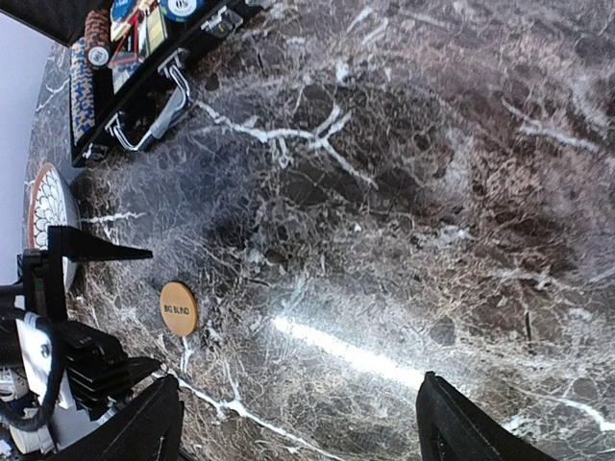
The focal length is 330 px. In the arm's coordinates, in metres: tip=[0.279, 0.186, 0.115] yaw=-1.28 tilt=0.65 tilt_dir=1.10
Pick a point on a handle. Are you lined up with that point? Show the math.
Handle: at (171, 67)
Spot straight below the gripper: (386, 317)
Gap right in the picture ≈ -0.162 m
Gap up in the picture ≈ 0.186 m
Picture right, in the arm's axes = (cos(yaw), sin(yaw)) = (cos(-1.28), sin(-1.28)) = (0.287, -0.958)
Picture up, in the arm's axes = (-sin(yaw), cos(yaw)) = (0.958, 0.287)
Move = gap right × picture right + gap up × picture up = -0.162 × (0.287, -0.958) + 0.186 × (0.958, 0.287) = (0.132, 0.209) m
New position = tip + move = (0.279, 0.186) + (0.132, 0.209) = (0.411, 0.395) m
Length of the move = √(0.132² + 0.209²) = 0.247 m
Lined up (within 0.02 m)? 0.247 ≥ 0.02, so no
